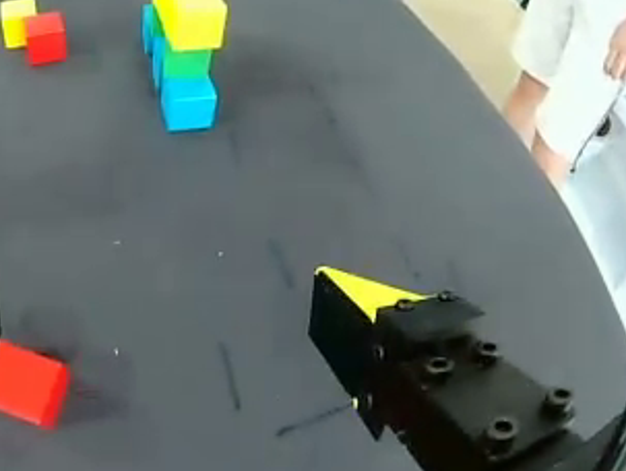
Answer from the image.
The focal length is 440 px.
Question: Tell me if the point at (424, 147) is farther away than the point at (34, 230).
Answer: yes

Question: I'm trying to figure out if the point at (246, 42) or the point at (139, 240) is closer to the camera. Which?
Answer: The point at (139, 240) is in front.

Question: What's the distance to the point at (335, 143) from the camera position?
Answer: Estimated at 12.5 in.

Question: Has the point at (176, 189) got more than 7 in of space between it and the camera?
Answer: yes

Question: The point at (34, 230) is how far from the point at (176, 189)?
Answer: approx 3.5 in

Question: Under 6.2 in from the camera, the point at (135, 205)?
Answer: no

